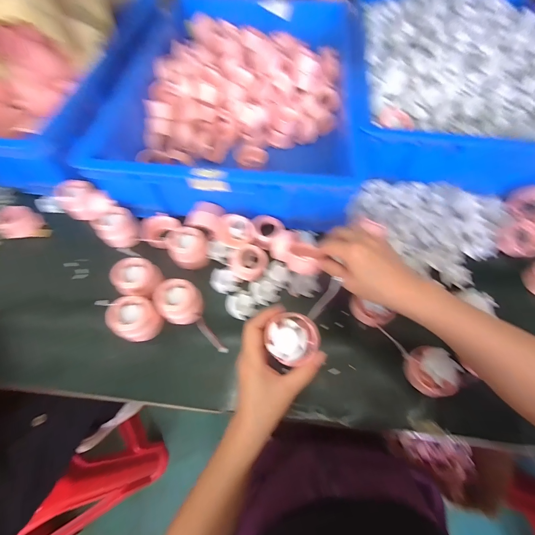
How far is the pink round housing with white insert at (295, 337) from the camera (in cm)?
28.5
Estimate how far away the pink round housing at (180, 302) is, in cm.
38.4
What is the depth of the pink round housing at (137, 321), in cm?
37.3
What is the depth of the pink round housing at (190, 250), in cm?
44.1
